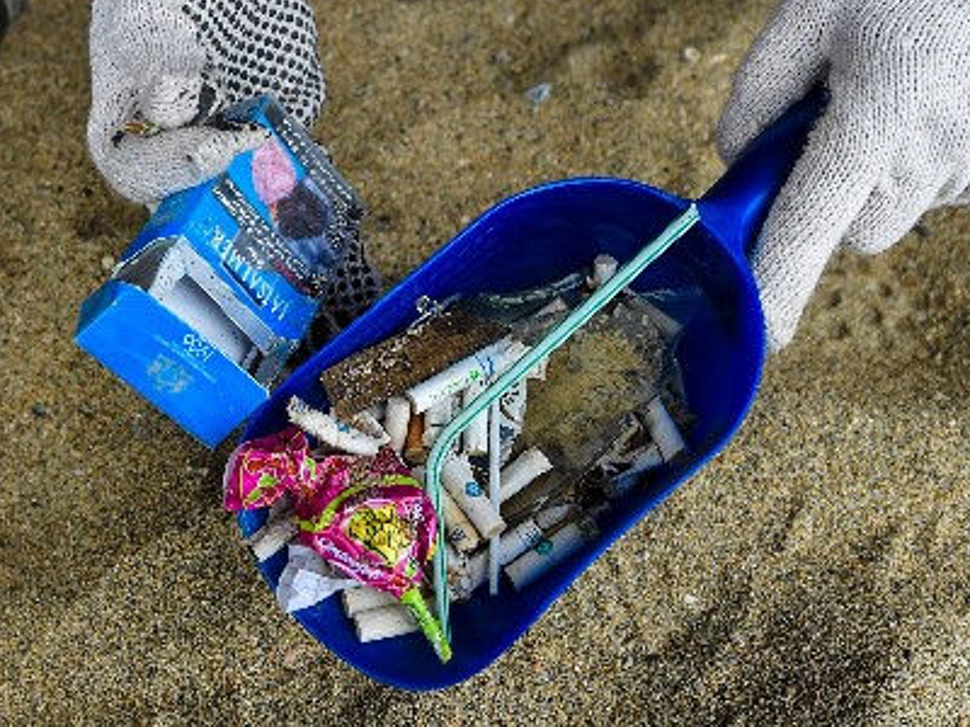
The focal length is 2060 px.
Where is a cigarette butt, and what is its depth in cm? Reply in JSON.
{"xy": [466, 374], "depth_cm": 61.1}
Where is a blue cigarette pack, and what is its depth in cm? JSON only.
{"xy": [226, 279], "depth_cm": 60.0}
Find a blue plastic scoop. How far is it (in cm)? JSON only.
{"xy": [554, 255], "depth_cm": 65.0}
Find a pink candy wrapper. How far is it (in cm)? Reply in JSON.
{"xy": [345, 512], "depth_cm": 57.4}
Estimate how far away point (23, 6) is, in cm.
80.1
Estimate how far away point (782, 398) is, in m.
0.711
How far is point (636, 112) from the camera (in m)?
0.776
